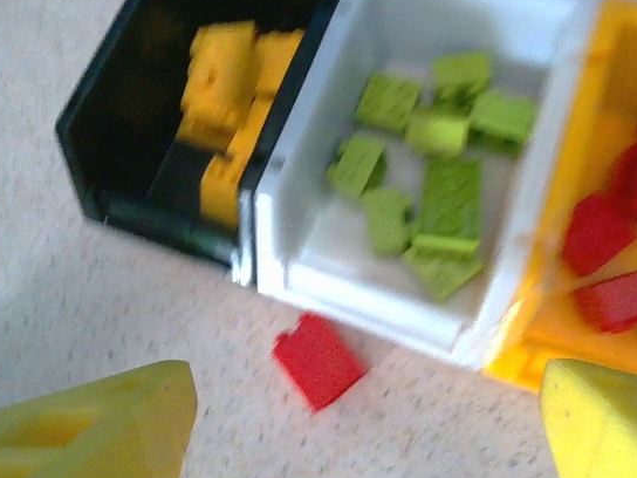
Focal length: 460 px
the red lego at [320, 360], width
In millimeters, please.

33 mm

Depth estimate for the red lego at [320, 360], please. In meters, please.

0.230 m

